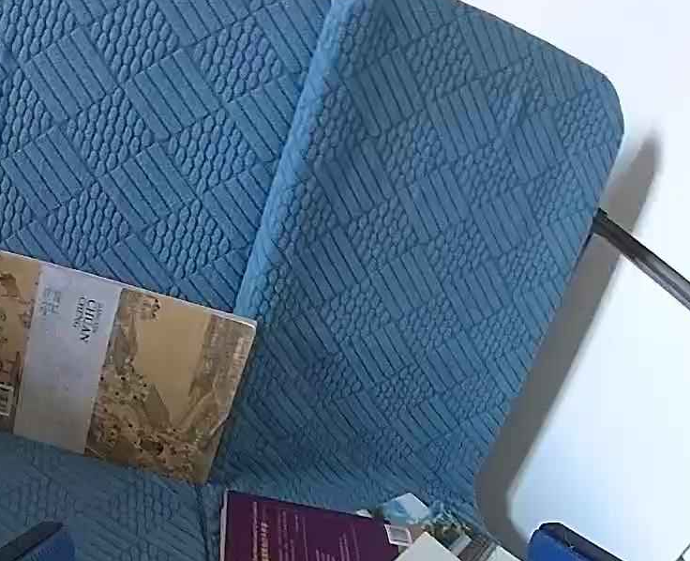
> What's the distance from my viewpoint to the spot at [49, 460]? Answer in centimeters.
about 64.3 centimeters
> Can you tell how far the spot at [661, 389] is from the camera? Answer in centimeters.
about 73.5 centimeters
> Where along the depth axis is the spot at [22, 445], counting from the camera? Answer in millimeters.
about 644 millimeters
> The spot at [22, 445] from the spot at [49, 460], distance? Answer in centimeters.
about 3.3 centimeters
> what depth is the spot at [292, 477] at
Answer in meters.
about 0.757 meters
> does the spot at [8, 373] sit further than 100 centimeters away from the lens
no
